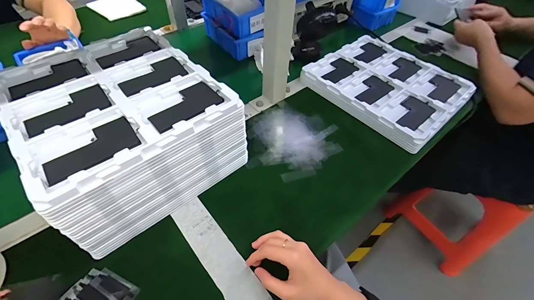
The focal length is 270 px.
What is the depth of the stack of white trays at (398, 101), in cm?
64.7
